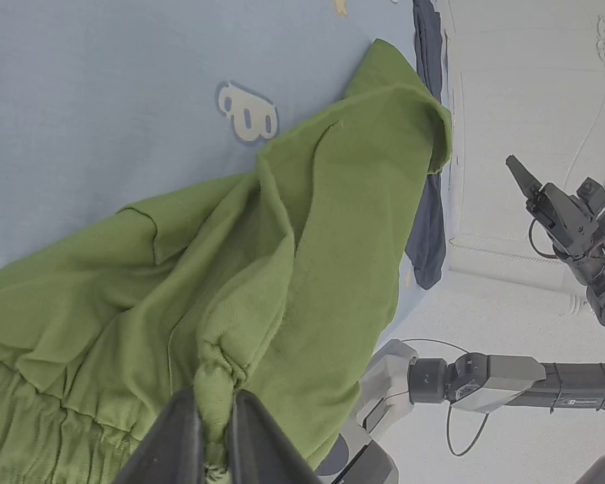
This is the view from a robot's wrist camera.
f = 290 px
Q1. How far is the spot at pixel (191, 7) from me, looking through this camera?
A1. 0.117 m

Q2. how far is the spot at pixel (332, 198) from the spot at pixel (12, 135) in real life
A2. 0.154 m

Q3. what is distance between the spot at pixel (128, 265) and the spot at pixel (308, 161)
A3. 0.108 m

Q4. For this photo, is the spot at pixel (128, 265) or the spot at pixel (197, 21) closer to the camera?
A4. The spot at pixel (128, 265)

